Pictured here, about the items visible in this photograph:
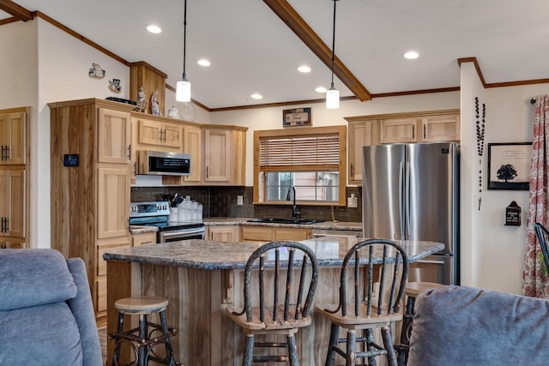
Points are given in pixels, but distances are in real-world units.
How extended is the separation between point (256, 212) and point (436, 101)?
276 centimetres

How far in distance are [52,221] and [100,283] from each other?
2.74 ft

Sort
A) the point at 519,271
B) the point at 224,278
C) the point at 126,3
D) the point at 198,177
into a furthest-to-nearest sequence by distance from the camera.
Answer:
the point at 198,177, the point at 519,271, the point at 126,3, the point at 224,278

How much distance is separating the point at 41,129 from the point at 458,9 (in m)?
3.89

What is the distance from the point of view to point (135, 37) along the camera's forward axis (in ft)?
15.6

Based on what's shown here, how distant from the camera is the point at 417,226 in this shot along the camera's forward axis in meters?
4.40

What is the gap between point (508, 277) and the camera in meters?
4.99

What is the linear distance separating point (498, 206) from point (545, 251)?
1.78 metres

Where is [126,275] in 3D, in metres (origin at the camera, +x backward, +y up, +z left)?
(-2.84, -0.57, 0.92)

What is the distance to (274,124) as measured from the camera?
20.7ft

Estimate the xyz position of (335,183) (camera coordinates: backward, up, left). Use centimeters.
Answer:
(-599, 0, -80)

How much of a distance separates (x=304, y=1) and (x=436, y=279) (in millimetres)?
2770

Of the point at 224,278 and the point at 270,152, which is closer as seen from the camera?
the point at 224,278

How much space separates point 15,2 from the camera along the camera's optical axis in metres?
4.20

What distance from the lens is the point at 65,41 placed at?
4.65m

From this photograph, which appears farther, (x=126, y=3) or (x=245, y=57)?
(x=245, y=57)

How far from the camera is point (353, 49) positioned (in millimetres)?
4352

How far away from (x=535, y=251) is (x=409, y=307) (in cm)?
260

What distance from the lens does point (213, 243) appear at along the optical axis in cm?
324

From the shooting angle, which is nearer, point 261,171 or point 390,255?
point 390,255

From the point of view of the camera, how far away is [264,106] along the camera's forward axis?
634 cm

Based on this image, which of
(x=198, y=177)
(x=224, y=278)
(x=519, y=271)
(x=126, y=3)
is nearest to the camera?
(x=224, y=278)

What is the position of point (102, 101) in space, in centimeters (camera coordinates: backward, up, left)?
(-437, 78, 164)
